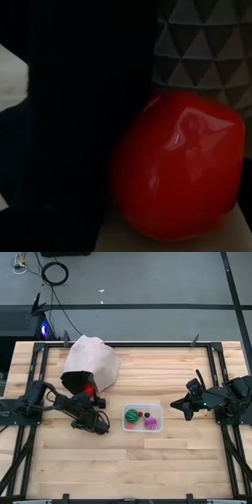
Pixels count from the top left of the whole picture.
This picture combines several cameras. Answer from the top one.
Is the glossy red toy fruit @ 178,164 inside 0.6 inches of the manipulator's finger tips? No
